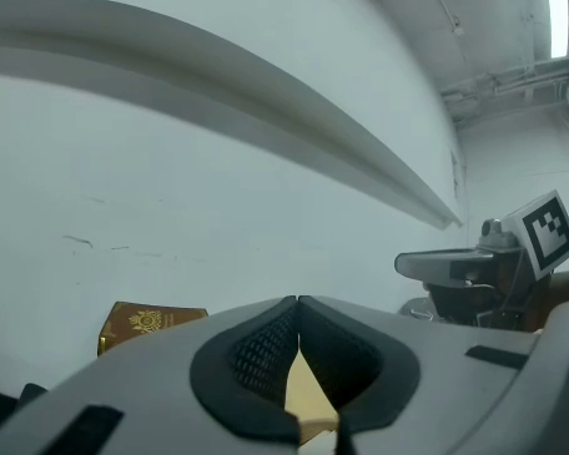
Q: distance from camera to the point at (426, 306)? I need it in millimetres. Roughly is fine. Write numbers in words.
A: Nine hundred eighty-five millimetres.
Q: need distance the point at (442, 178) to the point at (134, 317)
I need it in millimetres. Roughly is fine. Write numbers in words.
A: One thousand eight hundred eighty-one millimetres.
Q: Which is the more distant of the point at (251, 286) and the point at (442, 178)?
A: The point at (442, 178).
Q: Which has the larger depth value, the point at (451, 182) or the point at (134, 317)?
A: The point at (451, 182).
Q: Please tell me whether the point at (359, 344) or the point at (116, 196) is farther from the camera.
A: The point at (116, 196).
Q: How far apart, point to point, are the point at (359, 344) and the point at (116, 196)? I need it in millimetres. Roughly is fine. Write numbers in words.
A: Five hundred one millimetres.
